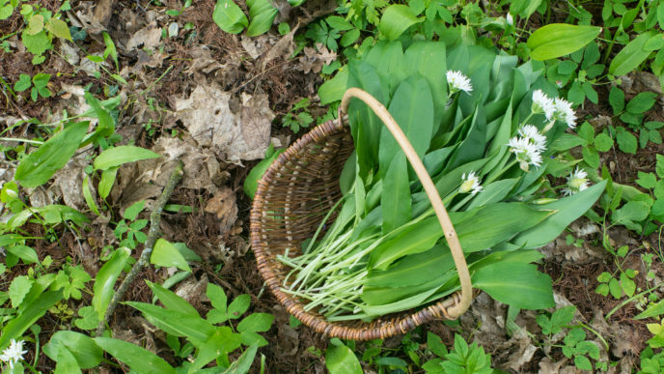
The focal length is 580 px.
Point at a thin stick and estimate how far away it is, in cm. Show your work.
Pixel: (148, 244)
Endpoints: (99, 334), (182, 162)
Size in the image = sqrt((182 - 99)^2 + (334 - 162)^2) = 191 px
True size ≈ 21.6 cm
Depth = focal length * true size / size in the image = 580 * 21.6 / 191 = 65.6 cm
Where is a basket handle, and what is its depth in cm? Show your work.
Pixel: (428, 188)
Endpoints: (358, 88), (472, 299)
Size in the image = sqrt((472 - 358)^2 + (299 - 88)^2) = 240 px
True size ≈ 20.0 cm
Depth = focal length * true size / size in the image = 580 * 20.0 / 240 = 48.3 cm
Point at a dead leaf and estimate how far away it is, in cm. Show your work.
Pixel: (227, 122)
Endpoints: (176, 101), (269, 138)
Size in the image = sqrt((269 - 176)^2 + (138 - 101)^2) = 100 px
True size ≈ 12.2 cm
Depth = focal length * true size / size in the image = 580 * 12.2 / 100 = 70.8 cm
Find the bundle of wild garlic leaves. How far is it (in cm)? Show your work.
Pixel: (467, 171)
Endpoints: (334, 319), (537, 64)
Size in the image = sqrt((537 - 334)^2 + (319 - 64)^2) = 326 px
True size ≈ 31.8 cm
Depth = focal length * true size / size in the image = 580 * 31.8 / 326 = 56.6 cm
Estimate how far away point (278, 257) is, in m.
0.643
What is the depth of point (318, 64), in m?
0.758
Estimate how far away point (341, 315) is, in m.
0.647
